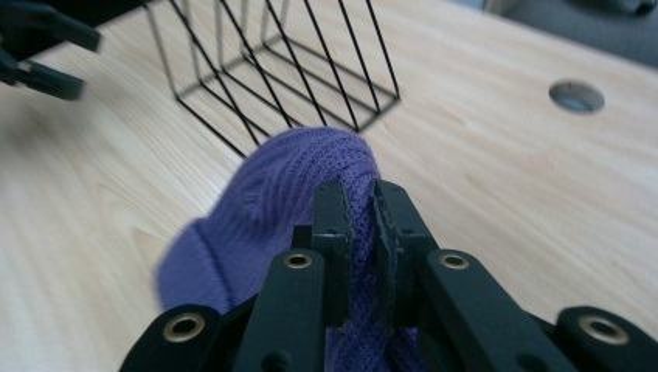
From where the picture was taken, the surface at [205, 163] is about 0.32 metres away.
The estimated depth of the surface at [607, 140] from the camera is 0.30 metres.
The distance separating the surface at [205, 163] and the surface at [472, 130] is roughly 0.25 metres.
